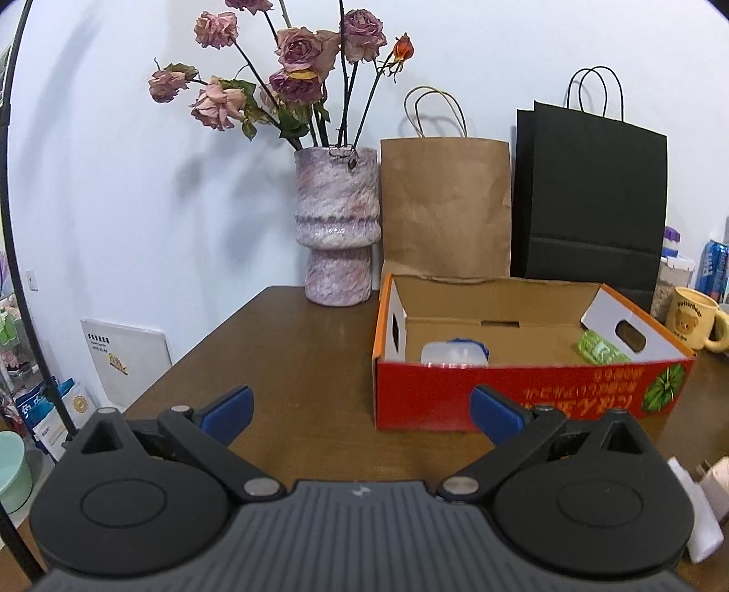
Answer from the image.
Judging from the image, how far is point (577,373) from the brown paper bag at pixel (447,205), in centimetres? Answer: Approximately 33.9 centimetres
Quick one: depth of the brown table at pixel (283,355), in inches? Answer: Approximately 15.6 inches
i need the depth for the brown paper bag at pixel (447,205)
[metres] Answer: Approximately 0.495 metres
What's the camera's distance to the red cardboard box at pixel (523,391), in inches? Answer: Approximately 9.5 inches
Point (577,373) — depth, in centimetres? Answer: Approximately 23.0 centimetres
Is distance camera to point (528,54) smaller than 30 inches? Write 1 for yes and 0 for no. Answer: 1
